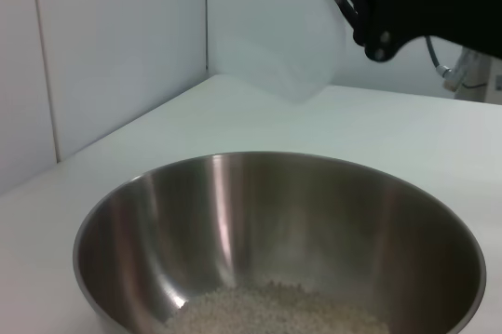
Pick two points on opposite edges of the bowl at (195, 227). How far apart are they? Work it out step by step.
Actual size ~ 20.7 cm
Edges: (74, 257), (482, 257)
Apparent size = 482 - 74 = 408 px
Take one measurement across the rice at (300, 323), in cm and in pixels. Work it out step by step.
Actual size ~ 13.9 cm
Edges: (165, 323), (385, 323)
Apparent size = 385 - 165 = 220 px
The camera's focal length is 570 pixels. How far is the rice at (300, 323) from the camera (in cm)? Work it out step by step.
Distance = focal length * actual size / apparent size = 570 * 13.9 / 220 = 36.0 cm
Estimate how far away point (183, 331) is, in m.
0.363
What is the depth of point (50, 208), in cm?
52.4
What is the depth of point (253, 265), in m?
0.414
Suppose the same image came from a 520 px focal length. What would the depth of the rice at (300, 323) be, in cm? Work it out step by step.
Distance = focal length * actual size / apparent size = 520 * 13.9 / 220 = 32.9 cm
